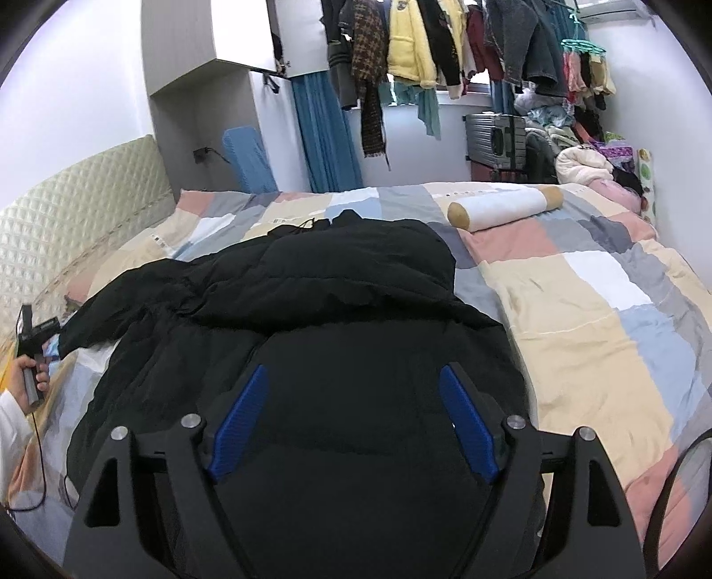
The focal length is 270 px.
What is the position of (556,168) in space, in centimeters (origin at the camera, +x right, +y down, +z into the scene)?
(135.6, -83.3, 130.6)

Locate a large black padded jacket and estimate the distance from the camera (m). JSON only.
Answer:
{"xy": [312, 312], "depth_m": 0.320}

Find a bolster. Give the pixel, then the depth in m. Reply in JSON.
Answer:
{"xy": [503, 209], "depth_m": 0.542}

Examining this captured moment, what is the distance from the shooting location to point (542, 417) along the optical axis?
206 mm

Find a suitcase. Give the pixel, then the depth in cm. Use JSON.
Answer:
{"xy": [494, 134], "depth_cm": 141.9}

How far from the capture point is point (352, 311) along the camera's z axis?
317 millimetres

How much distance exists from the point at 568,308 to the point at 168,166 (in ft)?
5.49

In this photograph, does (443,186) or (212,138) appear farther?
(212,138)

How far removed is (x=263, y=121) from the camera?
1.31m

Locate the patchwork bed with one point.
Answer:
[601, 312]

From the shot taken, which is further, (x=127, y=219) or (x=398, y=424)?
(x=127, y=219)

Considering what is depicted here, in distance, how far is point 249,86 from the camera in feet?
3.69

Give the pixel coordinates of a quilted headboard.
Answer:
(67, 214)

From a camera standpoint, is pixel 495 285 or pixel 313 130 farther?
pixel 313 130

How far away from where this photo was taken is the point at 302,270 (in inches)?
13.33

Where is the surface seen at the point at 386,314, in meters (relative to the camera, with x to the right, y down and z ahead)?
(0.040, 0.024, 0.316)

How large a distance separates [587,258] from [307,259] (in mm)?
552

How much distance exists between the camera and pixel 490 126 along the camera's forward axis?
143.8 cm

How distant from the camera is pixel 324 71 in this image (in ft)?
5.25

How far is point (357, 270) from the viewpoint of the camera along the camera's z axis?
1.065 feet

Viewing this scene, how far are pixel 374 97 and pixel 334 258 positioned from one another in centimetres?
131.7

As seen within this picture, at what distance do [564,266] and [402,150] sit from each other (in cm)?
204.4
